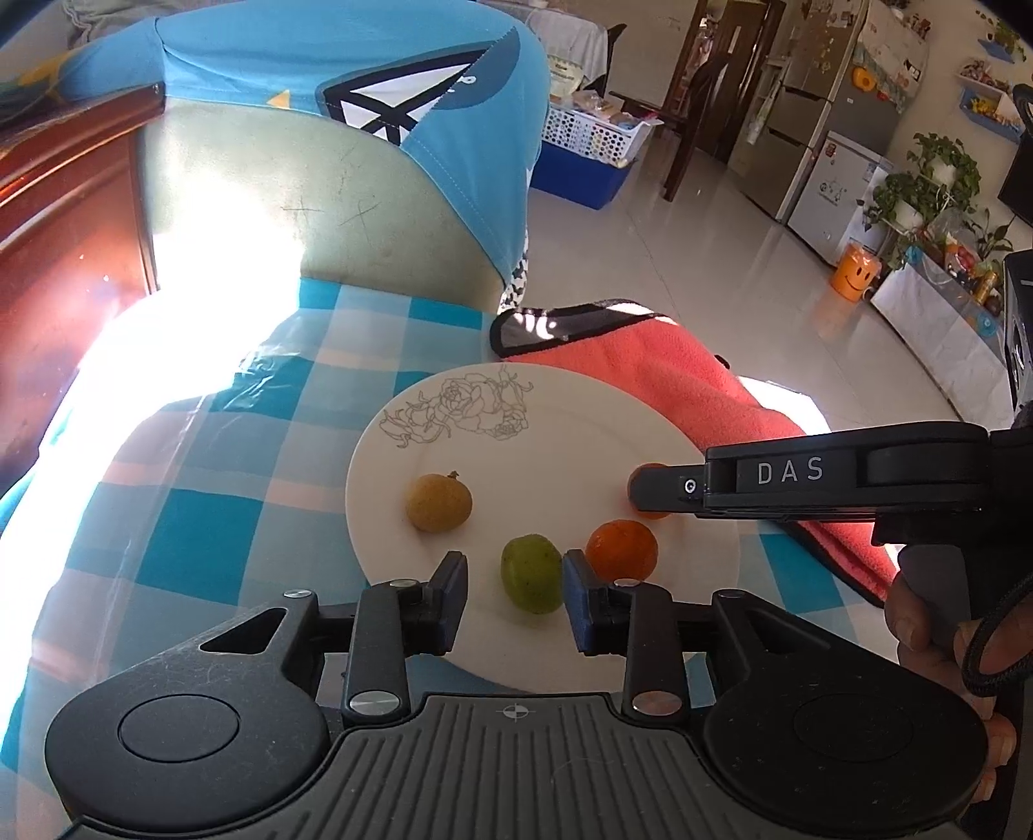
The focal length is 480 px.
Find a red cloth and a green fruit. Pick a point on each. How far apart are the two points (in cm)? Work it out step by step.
Red cloth: at (654, 360), depth ≈ 33.4 cm
Green fruit: at (532, 564), depth ≈ 19.8 cm
Gap in the image plane ≈ 14.4 cm
Depth gap = 33.4 − 19.8 = 13.6 cm
Total distance = √(gap in the image plane² + depth gap²) = √(14.4² + 13.6²) = 19.8 cm
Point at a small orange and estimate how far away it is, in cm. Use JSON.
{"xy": [622, 546], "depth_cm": 21.2}
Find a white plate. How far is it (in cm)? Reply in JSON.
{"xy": [547, 447], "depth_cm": 28.0}
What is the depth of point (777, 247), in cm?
205.3
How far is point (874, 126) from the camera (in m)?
1.821
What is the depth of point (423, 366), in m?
0.319
